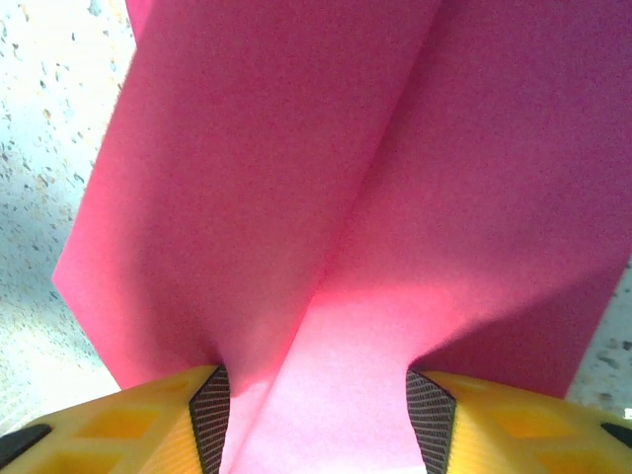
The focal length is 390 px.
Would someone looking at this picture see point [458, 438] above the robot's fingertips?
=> No.
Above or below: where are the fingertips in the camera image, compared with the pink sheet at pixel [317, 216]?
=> In the camera image, the fingertips are below the pink sheet at pixel [317, 216].
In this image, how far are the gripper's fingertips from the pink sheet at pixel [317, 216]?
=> Right now, the pink sheet is 4.4 cm from the gripper tips.
